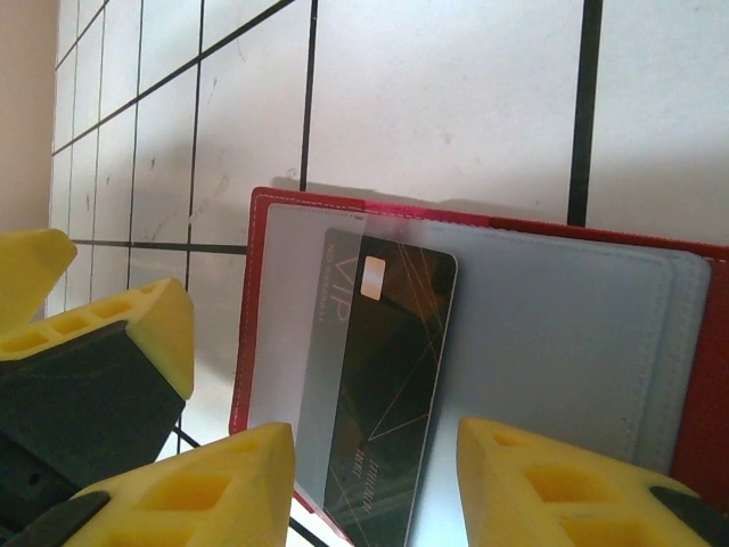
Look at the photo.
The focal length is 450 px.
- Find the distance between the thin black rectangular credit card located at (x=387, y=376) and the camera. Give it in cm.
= 11.9
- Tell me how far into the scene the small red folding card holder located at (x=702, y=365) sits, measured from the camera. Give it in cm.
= 7.3
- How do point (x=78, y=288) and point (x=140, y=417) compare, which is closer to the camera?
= point (x=140, y=417)
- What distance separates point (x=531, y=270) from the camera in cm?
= 9.2
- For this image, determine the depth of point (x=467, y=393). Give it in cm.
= 10.3
